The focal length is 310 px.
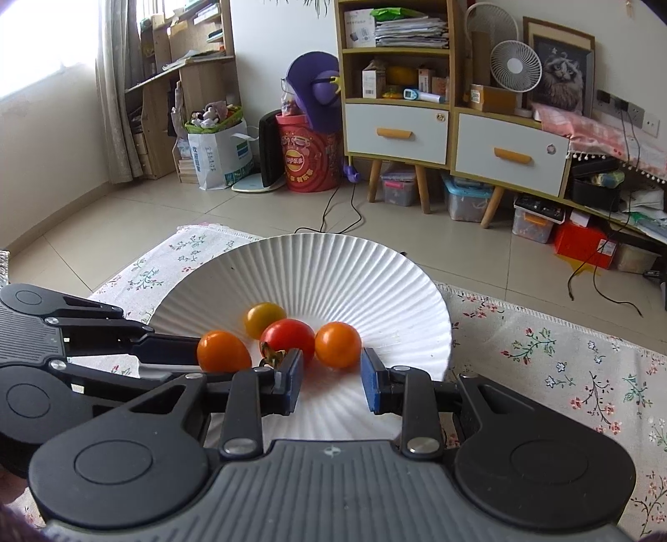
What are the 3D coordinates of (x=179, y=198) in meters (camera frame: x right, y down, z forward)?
(-0.775, -0.432, 1.415)

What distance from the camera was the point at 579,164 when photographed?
64.0cm

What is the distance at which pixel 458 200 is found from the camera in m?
0.967

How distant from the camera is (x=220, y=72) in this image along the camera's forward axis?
4.372ft

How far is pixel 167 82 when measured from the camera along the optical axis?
1.512m

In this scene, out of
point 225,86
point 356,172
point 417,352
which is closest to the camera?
point 417,352

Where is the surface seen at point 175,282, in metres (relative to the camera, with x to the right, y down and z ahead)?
(-0.166, -0.001, 0.303)

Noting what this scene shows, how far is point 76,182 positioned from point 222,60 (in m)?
1.290

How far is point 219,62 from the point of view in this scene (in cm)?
126.5

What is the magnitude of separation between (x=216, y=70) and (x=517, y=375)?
1815 mm

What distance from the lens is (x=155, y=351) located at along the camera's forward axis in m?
0.149

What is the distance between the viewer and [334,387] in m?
0.183

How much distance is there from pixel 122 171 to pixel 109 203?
26.7 cm

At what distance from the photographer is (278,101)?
1.307 meters

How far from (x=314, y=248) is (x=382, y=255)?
0.062m

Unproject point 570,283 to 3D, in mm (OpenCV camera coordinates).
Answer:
(702, 2, 713)

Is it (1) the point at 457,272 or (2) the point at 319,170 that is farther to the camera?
(2) the point at 319,170

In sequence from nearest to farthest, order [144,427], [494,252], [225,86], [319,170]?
[144,427], [494,252], [319,170], [225,86]

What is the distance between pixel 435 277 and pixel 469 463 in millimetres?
791

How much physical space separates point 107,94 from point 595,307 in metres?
2.619

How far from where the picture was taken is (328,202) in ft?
3.785

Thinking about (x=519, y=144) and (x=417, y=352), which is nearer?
(x=417, y=352)

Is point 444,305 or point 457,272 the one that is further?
point 457,272
